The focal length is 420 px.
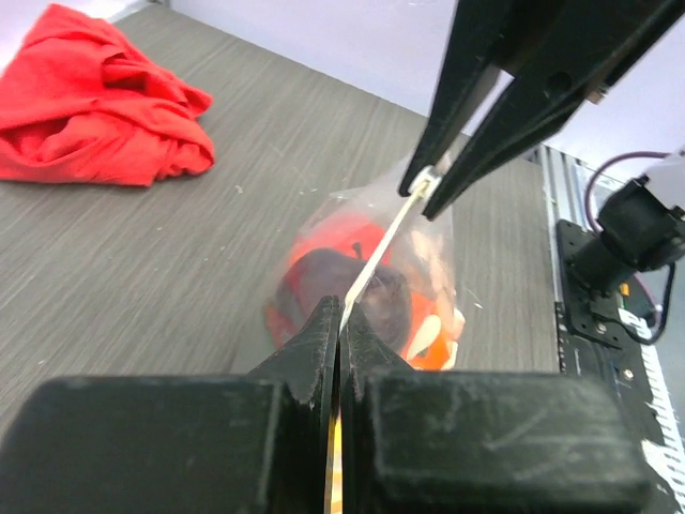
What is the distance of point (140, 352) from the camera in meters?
0.333

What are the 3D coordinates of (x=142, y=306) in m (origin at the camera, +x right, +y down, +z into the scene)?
(-0.171, 0.041, 0.357)

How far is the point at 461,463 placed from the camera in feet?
0.099

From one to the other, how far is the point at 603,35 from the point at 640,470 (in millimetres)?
133

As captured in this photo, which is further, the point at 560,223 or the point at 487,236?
the point at 560,223

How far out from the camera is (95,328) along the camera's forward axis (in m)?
0.335

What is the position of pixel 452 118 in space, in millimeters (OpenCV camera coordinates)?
(44, -56, 167)

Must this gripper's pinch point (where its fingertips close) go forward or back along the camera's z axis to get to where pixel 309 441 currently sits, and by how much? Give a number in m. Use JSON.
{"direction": "back", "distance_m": 0.098}

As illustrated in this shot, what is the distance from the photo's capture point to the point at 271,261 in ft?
1.394

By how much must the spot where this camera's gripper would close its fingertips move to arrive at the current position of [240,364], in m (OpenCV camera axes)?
(-0.083, 0.071, 0.199)

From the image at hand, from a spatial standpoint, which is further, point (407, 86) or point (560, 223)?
point (407, 86)

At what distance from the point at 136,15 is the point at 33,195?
16.09 inches

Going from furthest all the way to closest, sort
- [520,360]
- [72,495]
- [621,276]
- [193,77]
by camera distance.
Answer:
[193,77] > [621,276] > [520,360] > [72,495]

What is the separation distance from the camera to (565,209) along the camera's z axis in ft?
2.108

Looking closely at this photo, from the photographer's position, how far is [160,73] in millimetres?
443

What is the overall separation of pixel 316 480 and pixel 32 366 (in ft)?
1.086

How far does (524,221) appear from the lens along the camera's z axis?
59.3cm

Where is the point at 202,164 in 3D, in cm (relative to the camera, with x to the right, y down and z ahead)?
(-15.5, -10.4, 46.2)

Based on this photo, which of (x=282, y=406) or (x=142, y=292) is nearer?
(x=282, y=406)

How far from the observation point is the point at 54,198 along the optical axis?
1.312ft

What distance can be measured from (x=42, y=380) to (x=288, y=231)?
0.825 feet

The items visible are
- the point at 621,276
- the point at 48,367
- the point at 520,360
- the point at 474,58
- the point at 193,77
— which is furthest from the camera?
the point at 193,77

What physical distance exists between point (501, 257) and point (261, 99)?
397mm

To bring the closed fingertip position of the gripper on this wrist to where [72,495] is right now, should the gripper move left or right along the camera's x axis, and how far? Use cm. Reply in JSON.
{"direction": "left", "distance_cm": 1.7}

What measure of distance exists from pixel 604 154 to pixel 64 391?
88.2 cm

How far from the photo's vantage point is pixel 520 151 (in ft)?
0.642

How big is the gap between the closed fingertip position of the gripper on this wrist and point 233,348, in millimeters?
234
